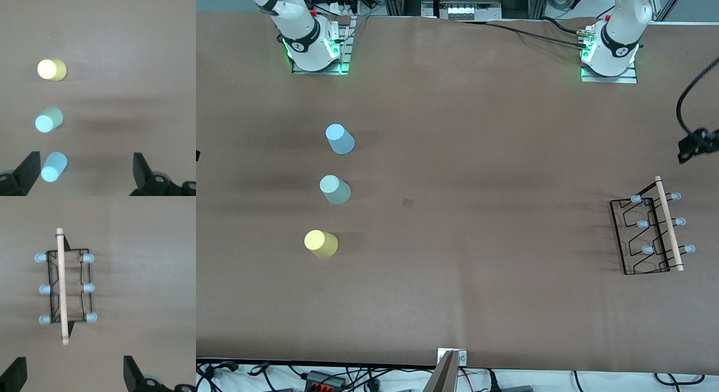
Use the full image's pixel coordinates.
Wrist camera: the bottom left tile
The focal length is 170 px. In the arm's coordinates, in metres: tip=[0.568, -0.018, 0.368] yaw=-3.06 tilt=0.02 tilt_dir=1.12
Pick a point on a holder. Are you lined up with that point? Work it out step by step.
Holder: pixel (62, 287)
Spot straight below the gripper: (84, 303)
Offset right in the picture ~ -0.041 m
Offset up in the picture ~ 0.065 m
Picture right, in the arm's axes = (cos(yaw), sin(yaw)) = (cos(-3.06), sin(-3.06)) = (-0.997, -0.082)
Picture up, in the arm's axes = (-sin(yaw), cos(yaw)) = (0.082, -0.997)
Move = offset right * picture right + offset up * picture up = -0.041 * (-0.997, -0.082) + 0.065 * (0.082, -0.997) = (0.046, -0.061) m
New position = tip + move = (0.568, -0.018) + (0.046, -0.061) = (0.614, -0.079) m
Distance to move = sqrt(0.046**2 + (-0.061)**2) = 0.076 m
Lined up (within 0.02 m)? 0.076 >= 0.02, so no
